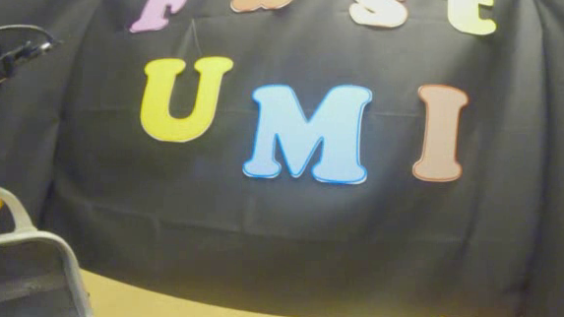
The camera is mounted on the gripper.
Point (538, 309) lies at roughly 0.534 m from the camera.
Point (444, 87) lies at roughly 0.772 m from the camera.
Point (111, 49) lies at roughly 1.008 m from the camera.
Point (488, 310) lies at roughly 0.655 m from the camera.
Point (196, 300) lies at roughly 0.853 m from the camera.
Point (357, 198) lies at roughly 0.794 m from the camera.
